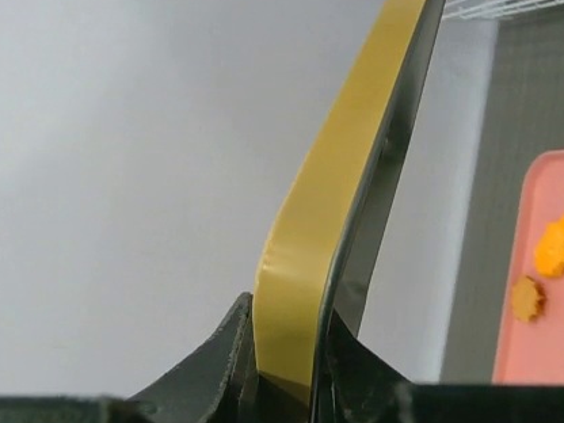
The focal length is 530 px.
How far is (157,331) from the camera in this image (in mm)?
626

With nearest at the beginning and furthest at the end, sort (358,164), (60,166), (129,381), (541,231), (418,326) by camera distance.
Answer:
(358,164) → (541,231) → (60,166) → (129,381) → (418,326)

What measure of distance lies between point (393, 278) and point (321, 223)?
0.61 meters

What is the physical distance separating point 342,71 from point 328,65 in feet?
0.06

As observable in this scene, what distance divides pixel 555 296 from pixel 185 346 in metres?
0.41

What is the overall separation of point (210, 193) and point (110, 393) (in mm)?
267

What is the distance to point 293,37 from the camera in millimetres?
618

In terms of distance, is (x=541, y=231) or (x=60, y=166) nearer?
(x=541, y=231)

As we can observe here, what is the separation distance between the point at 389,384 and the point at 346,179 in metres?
0.03

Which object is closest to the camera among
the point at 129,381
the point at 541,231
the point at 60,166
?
the point at 541,231

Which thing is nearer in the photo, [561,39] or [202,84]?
[561,39]

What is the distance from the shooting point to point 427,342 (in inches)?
26.70

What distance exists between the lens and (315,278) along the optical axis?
75mm

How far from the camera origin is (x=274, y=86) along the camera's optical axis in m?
0.62

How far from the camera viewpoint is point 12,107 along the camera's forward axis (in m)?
0.57

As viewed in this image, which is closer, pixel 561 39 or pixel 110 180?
pixel 561 39

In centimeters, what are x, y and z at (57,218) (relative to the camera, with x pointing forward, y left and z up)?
(59.1, 24.6, -0.9)

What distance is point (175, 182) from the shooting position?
61.3 cm

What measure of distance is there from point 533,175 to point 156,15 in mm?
426

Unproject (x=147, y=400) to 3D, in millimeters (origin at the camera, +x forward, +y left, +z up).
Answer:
(75, 19, -27)

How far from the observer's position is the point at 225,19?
0.61 meters

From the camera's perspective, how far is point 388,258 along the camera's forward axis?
661 millimetres

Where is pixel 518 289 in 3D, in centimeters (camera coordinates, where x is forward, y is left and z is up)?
(48.9, -22.3, -7.3)
